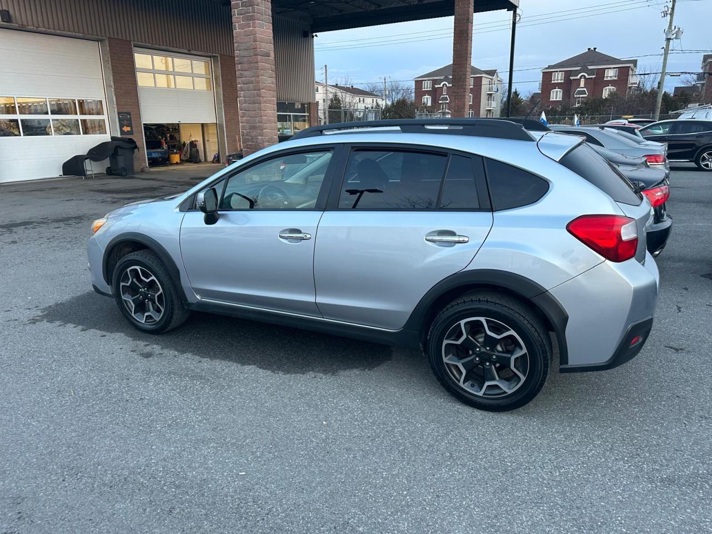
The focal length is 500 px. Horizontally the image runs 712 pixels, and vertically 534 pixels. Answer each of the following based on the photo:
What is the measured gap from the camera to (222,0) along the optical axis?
64.2 ft

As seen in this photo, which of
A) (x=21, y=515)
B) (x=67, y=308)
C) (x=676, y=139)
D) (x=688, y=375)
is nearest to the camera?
(x=21, y=515)

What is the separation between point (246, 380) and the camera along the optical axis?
3.60 metres

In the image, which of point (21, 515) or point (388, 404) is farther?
point (388, 404)

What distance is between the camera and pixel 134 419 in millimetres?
3125

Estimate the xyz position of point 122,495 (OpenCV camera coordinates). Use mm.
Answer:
(-1154, 1126, 2480)

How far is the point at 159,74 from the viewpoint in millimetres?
20406

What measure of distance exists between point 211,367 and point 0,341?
2.02 metres

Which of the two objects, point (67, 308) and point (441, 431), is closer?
point (441, 431)

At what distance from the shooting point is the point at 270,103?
9.54 meters

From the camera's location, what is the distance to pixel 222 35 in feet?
72.3

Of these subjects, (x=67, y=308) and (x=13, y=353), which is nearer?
(x=13, y=353)

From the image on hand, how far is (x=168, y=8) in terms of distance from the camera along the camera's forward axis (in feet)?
64.2

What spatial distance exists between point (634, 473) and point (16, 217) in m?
11.6

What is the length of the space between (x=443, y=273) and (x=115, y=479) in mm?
2125

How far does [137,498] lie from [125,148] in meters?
18.3

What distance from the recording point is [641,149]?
29.1 ft

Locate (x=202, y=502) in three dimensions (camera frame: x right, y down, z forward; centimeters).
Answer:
(-74, 114, 244)

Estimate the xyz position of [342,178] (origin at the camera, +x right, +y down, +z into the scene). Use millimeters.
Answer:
(-96, -622, 3527)

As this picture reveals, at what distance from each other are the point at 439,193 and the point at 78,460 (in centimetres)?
259

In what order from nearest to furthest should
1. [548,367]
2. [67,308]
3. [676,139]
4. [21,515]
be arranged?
1. [21,515]
2. [548,367]
3. [67,308]
4. [676,139]

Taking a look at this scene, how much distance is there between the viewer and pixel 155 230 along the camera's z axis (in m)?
4.14

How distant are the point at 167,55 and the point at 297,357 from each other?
20359 mm
